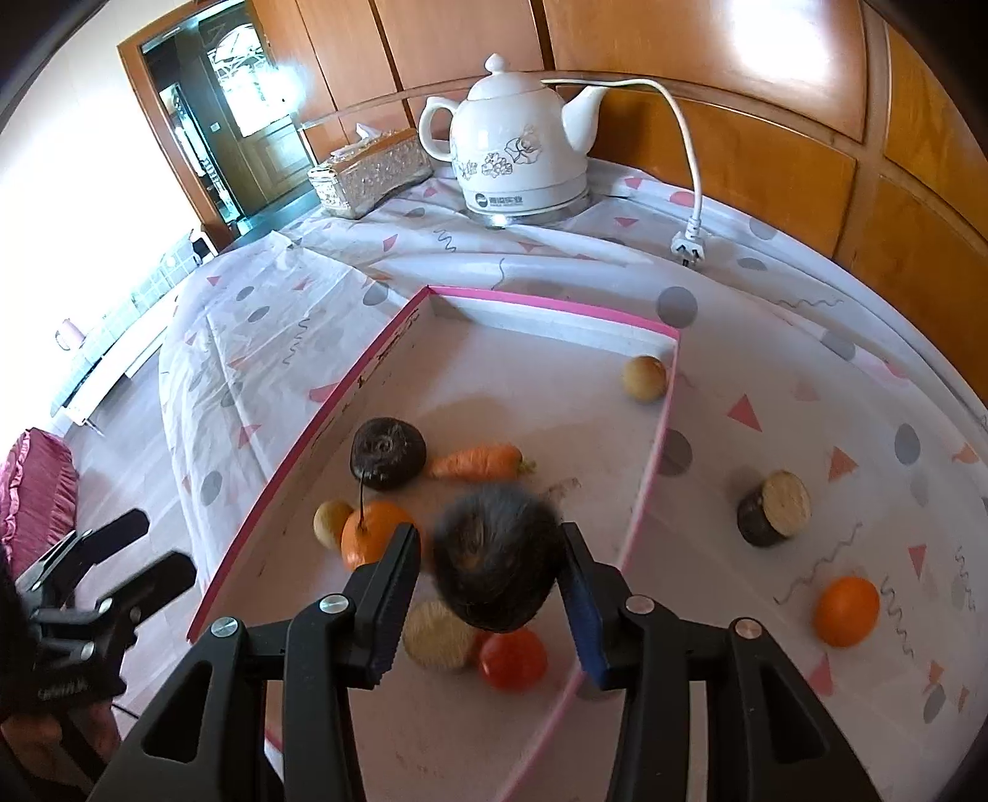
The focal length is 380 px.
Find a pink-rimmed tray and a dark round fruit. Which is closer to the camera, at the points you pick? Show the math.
Pink-rimmed tray: pixel (544, 303), depth ≈ 23.9 cm
Dark round fruit: pixel (497, 555), depth ≈ 9.8 cm
Compare the depths: 9.8 < 23.9
Answer: dark round fruit
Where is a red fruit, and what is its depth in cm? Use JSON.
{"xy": [512, 659], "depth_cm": 13.2}
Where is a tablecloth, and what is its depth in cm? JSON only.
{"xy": [771, 369], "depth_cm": 20.9}
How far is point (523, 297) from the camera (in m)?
0.244
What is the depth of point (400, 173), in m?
0.495
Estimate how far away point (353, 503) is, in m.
0.213
